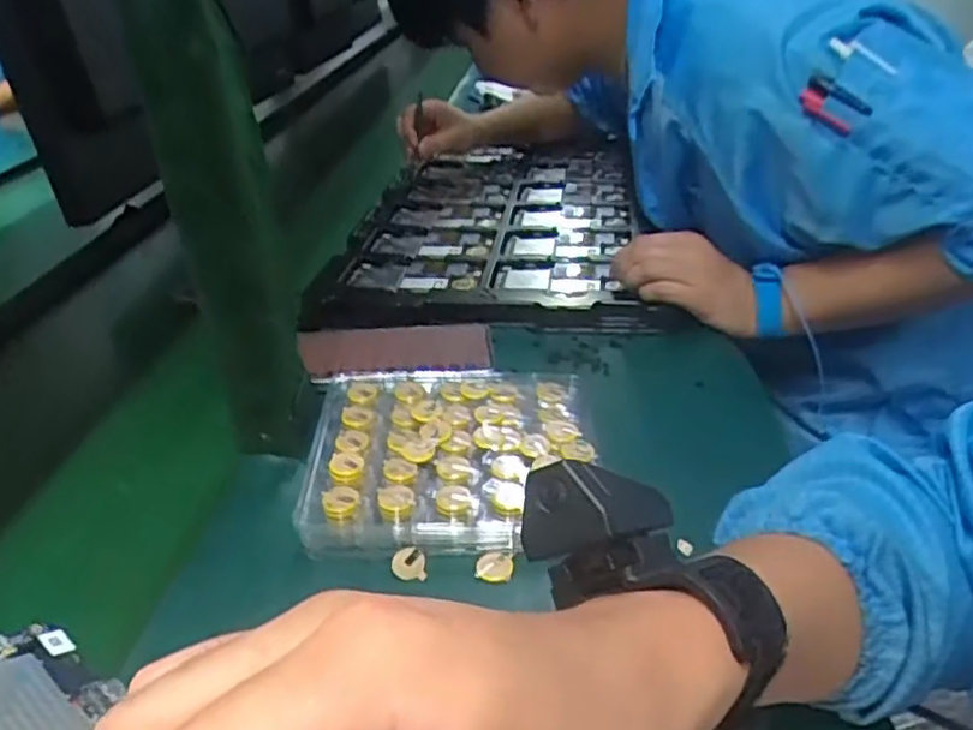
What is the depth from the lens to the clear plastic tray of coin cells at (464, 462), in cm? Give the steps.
Opposite edges: (307, 466), (597, 460)
Physical size across the line of sight ≈ 18.0 cm
Size in the image = √((597 − 307)² + (466 − 460)²) = 290 px
Focal length ≈ 770 px
Distance from the camera = focal length × physical size / size in the image = 770 × 18.0 / 290 = 47.8 cm
